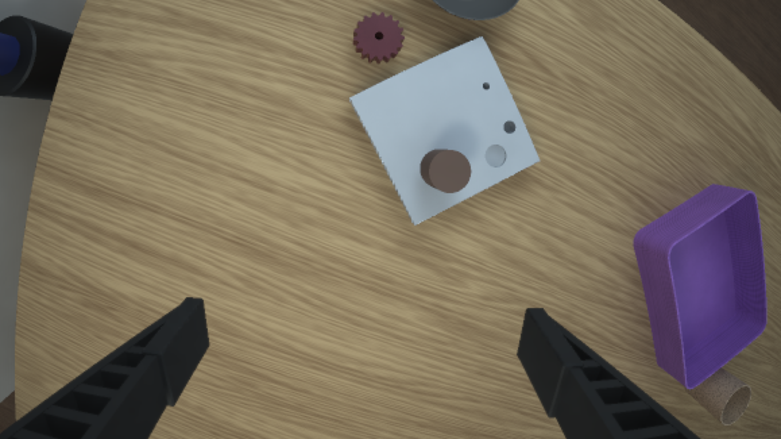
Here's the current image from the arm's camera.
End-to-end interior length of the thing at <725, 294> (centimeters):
20
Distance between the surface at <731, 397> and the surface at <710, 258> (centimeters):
20
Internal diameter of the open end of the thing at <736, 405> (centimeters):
6
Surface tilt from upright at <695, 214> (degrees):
0
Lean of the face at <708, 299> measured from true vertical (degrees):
90
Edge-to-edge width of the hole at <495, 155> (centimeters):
2
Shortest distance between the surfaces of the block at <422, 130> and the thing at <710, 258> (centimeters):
16
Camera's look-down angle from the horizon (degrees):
78
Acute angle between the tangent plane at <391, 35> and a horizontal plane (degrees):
0
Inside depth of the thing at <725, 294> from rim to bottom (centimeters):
6
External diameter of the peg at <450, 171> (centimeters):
4
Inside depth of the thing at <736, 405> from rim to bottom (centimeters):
8
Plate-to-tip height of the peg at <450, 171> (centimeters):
4
